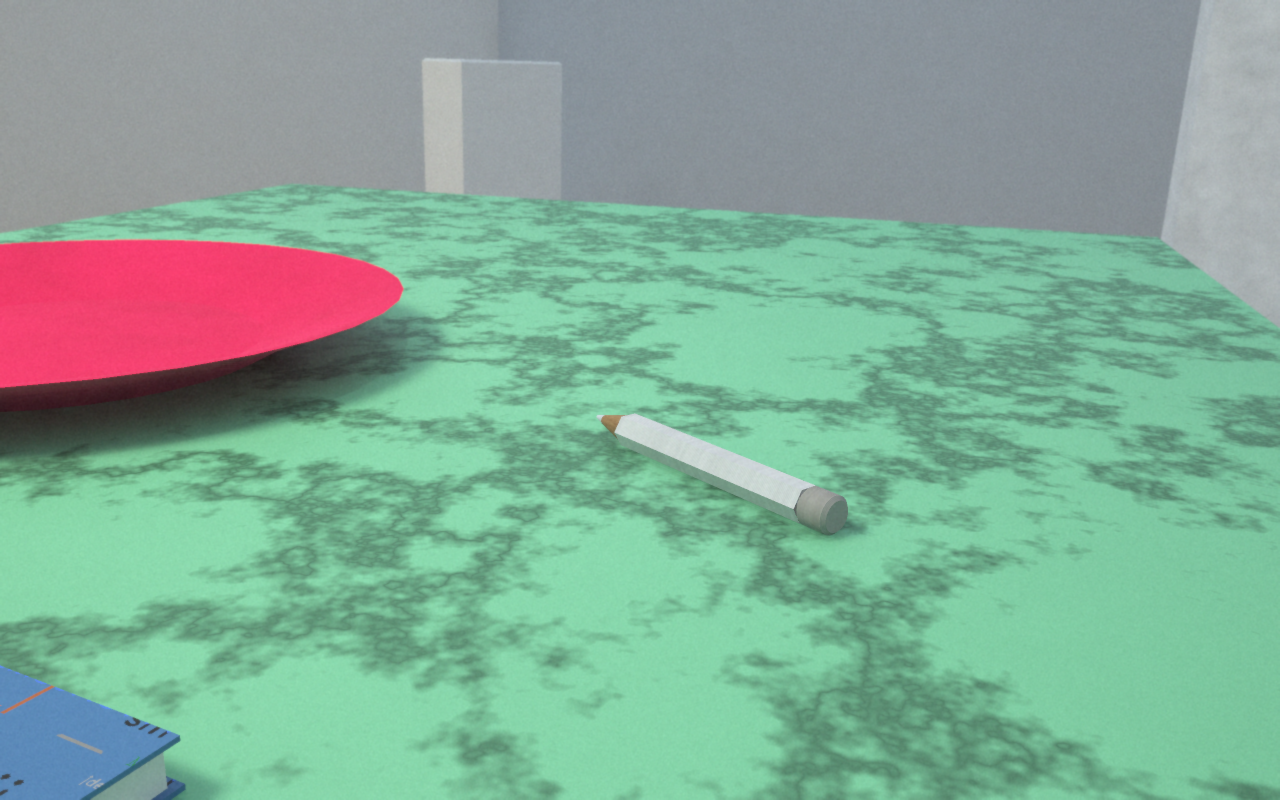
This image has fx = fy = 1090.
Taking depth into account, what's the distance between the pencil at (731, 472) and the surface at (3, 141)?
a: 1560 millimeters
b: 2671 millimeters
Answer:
b
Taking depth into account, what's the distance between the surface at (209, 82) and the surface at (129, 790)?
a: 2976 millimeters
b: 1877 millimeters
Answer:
a
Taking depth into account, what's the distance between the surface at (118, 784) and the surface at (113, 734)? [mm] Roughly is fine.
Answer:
9 millimeters.
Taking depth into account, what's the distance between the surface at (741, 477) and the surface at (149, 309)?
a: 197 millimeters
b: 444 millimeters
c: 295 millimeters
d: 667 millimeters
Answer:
c
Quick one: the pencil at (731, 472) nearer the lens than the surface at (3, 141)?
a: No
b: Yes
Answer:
b
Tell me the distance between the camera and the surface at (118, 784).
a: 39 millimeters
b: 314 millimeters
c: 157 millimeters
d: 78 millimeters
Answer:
c
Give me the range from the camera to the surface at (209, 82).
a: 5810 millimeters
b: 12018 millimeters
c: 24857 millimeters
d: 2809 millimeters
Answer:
d
